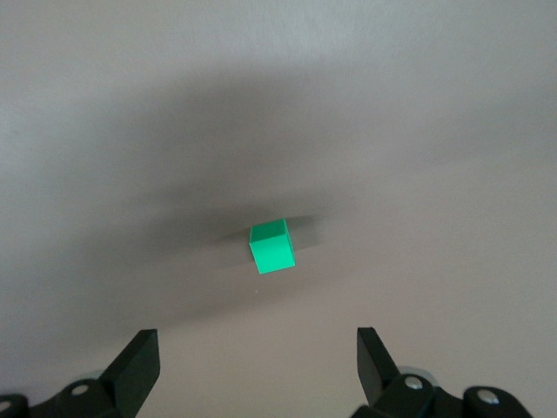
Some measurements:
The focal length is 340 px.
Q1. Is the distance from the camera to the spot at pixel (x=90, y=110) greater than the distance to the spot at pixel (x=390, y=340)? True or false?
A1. False.

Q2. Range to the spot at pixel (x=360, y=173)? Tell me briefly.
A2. I'd estimate 320 mm.

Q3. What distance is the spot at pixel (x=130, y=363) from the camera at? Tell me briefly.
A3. Maybe 121 mm.

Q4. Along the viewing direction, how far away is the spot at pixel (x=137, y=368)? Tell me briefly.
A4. Roughly 126 mm from the viewpoint.

